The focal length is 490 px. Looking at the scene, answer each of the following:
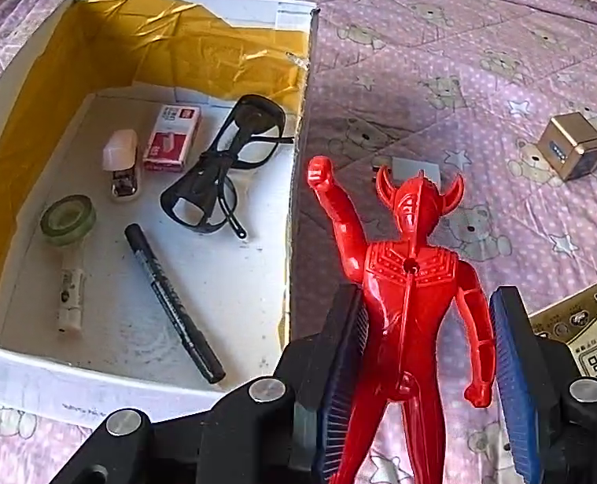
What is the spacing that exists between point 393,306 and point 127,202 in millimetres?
316

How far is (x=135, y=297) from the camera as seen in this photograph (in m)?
0.34

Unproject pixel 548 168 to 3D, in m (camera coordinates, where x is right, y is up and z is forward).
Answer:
(0.249, 0.071, 0.434)

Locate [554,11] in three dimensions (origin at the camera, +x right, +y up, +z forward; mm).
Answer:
(398, 370, 631)

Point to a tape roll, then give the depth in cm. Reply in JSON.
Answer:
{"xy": [67, 217], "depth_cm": 35.7}

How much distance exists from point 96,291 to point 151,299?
4.5cm

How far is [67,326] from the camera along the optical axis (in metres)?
0.31

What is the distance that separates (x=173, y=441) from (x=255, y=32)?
36.5cm

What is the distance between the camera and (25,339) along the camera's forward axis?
31.0 centimetres

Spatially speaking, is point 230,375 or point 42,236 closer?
point 230,375

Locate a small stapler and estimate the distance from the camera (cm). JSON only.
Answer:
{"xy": [122, 162], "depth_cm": 36.0}

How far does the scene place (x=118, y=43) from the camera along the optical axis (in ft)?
1.29

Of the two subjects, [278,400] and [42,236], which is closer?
[278,400]

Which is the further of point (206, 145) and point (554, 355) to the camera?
point (206, 145)

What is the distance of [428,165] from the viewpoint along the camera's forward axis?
1.319ft

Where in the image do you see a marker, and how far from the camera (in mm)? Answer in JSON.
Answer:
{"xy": [175, 306], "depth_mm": 324}

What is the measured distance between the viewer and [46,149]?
1.215ft

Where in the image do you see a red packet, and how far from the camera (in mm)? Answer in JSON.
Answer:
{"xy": [171, 134], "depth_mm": 405}

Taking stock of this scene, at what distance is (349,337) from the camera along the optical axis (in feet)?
0.33

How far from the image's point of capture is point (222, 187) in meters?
0.37

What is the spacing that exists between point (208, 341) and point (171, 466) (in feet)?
0.82

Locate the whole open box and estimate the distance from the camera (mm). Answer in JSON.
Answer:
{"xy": [259, 269], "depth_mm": 357}
